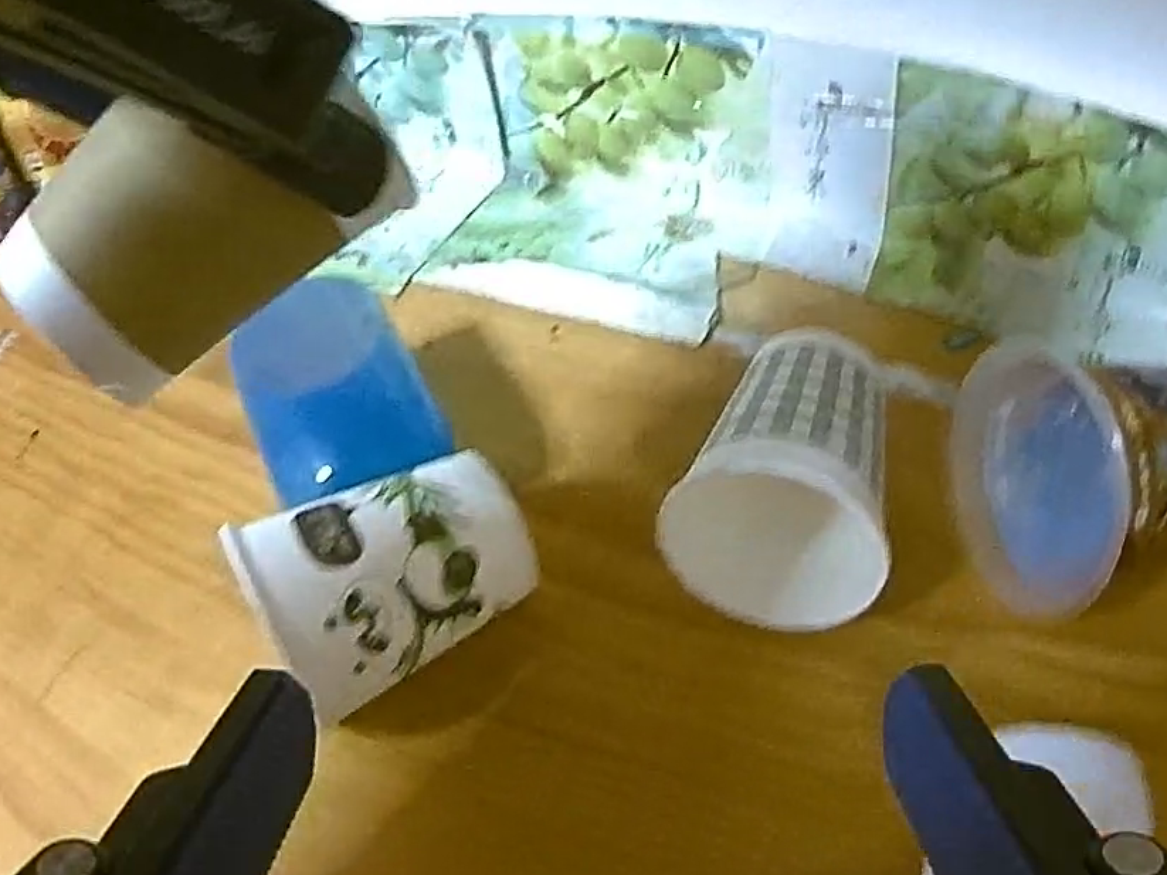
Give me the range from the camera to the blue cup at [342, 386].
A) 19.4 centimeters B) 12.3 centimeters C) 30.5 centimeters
C
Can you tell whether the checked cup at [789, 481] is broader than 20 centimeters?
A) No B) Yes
A
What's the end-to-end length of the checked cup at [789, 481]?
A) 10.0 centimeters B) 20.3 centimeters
A
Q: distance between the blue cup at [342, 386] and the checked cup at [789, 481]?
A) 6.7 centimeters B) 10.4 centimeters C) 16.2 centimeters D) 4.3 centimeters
C
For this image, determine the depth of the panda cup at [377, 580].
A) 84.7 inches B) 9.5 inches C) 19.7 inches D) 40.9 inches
B
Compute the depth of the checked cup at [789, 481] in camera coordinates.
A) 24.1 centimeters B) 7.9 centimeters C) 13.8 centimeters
A
